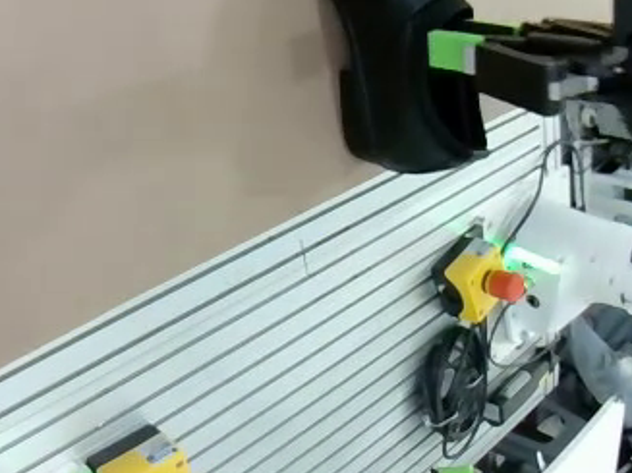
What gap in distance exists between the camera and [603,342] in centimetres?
251.4

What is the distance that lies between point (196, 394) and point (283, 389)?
0.116 meters

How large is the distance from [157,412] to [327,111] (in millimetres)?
325

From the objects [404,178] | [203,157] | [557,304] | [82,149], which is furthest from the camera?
[557,304]

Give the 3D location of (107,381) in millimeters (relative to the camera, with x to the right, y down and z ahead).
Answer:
(-183, 127, 586)

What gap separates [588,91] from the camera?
35.6 centimetres

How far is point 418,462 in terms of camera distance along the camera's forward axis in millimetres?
970

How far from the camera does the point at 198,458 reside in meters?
0.679

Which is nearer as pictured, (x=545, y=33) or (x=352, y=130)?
(x=545, y=33)

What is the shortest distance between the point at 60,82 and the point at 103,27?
4.1 cm

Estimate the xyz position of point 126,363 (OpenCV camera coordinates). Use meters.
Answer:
(-0.167, 0.112, 0.597)

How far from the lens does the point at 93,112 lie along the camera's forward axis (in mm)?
383

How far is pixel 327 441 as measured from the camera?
81.6cm

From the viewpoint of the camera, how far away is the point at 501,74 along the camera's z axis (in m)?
0.368

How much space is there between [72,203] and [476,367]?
716 mm

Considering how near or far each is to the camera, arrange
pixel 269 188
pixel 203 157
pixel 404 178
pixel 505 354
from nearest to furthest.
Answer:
pixel 203 157
pixel 269 188
pixel 404 178
pixel 505 354

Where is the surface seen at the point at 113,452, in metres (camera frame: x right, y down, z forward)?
(-0.182, 0.196, 0.593)

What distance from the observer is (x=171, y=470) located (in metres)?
0.584

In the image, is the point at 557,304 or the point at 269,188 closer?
the point at 269,188

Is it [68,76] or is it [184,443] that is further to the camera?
[184,443]

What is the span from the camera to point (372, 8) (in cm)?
44.8

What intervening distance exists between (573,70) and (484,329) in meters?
0.655

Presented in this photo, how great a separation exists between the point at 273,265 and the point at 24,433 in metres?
0.290
